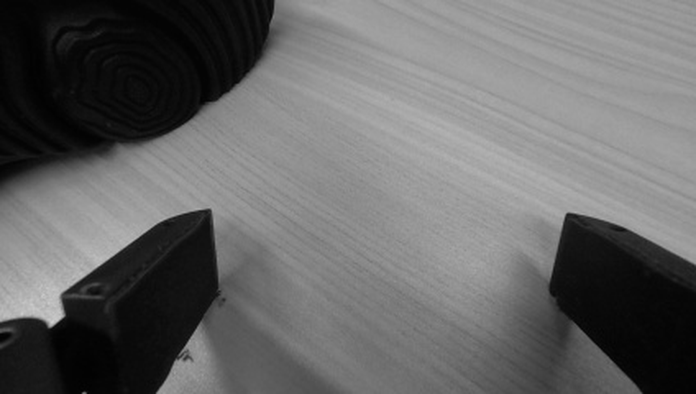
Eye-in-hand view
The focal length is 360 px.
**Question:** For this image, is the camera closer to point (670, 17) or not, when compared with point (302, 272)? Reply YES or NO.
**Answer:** NO.

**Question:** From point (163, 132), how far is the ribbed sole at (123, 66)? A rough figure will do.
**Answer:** Roughly 28 millimeters.

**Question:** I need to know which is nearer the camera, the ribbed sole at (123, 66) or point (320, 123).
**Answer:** The ribbed sole at (123, 66).

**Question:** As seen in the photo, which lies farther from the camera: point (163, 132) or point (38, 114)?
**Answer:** Point (163, 132).

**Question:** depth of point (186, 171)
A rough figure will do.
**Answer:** Roughly 117 millimeters.

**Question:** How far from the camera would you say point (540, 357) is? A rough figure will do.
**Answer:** Roughly 91 millimeters.

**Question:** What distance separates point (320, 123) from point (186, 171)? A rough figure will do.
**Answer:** Roughly 48 millimeters.

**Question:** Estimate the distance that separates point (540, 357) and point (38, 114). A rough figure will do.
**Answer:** Roughly 146 millimeters.

